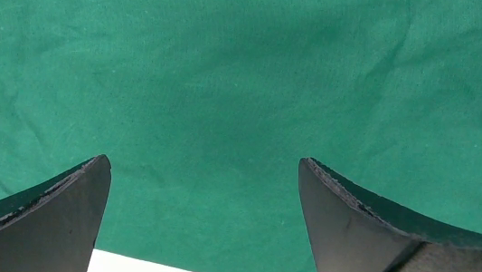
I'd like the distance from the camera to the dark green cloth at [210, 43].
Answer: ~264 mm.
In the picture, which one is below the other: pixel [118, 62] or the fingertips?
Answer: The fingertips.
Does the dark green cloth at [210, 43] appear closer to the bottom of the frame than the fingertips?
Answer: Nope.
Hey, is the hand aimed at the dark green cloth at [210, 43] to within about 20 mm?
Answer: Nope.
